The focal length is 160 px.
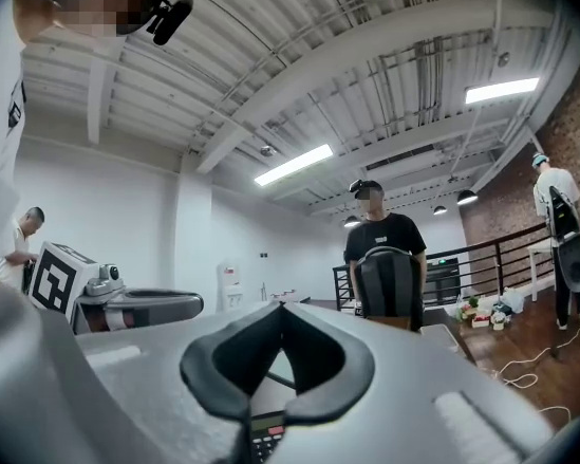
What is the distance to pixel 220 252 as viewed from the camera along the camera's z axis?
8.229 ft

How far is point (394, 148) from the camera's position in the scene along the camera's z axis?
2150mm

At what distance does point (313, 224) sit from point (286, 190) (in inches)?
75.34

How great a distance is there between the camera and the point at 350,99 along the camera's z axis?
5.038 ft

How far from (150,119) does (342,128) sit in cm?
262.4

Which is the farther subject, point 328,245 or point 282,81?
point 328,245

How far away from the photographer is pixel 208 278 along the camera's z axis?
6.849 ft

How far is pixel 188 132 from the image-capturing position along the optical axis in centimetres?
170.2

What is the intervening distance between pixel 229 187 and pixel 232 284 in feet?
5.631

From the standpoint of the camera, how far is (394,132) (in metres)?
2.089

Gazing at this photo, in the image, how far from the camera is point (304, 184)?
121.75 inches

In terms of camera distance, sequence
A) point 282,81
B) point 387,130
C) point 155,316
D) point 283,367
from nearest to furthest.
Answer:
1. point 155,316
2. point 283,367
3. point 282,81
4. point 387,130

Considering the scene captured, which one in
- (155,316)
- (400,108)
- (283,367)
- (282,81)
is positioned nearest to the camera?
(155,316)

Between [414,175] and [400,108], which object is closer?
[400,108]

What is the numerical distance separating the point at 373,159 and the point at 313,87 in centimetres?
174.8

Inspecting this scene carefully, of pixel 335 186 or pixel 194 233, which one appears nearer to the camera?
pixel 194 233

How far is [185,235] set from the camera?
1.853m

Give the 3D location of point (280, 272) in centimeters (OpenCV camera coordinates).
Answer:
(-20.9, 90.5, 352.6)

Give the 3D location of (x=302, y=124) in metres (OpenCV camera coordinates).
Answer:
(0.184, -1.464, 1.906)

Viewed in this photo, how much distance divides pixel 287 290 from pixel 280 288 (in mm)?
251

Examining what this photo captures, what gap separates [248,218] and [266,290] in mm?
1504

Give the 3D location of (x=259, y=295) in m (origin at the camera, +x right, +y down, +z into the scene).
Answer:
(-0.589, 1.243, 2.972)

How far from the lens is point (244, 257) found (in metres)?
2.865
